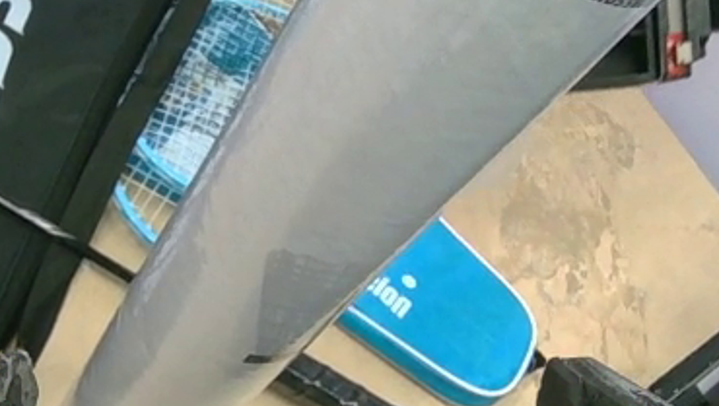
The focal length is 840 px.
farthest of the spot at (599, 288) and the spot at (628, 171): the spot at (628, 171)
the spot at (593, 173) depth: 73.9 centimeters
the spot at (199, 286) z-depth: 25.0 centimeters
